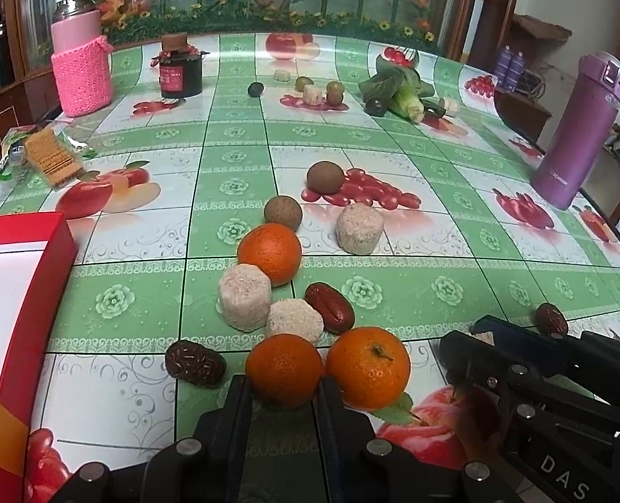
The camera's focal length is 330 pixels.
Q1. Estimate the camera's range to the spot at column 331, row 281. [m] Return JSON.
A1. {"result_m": 0.179}

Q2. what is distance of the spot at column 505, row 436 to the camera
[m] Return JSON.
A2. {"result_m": 0.077}

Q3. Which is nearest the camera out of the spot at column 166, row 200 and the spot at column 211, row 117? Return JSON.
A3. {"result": "spot at column 166, row 200"}

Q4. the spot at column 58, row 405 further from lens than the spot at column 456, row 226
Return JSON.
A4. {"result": false}

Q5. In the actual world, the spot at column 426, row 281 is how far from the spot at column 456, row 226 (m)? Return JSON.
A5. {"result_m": 0.076}

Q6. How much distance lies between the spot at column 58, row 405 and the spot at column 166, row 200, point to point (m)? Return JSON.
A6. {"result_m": 0.151}

